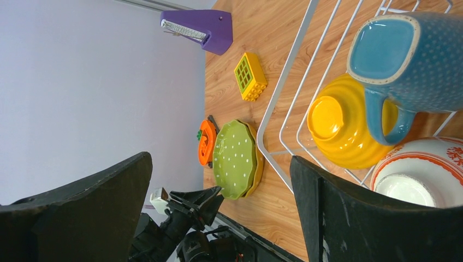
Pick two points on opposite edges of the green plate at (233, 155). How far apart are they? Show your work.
Real size ≈ 19.0 cm
Edge pixels: (231, 122), (237, 198)
Size in pixels = sqrt((237 - 231)^2 + (198 - 122)^2) = 76 px
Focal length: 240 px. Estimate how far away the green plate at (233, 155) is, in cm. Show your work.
Depth = focal length * real size / size in pixels = 240 * 19.0 / 76 = 60.0 cm
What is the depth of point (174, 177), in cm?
84.4
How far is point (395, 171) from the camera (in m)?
0.211
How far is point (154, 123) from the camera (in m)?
0.824
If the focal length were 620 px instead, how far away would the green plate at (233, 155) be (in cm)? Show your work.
Depth = focal length * real size / size in pixels = 620 * 19.0 / 76 = 155.0 cm
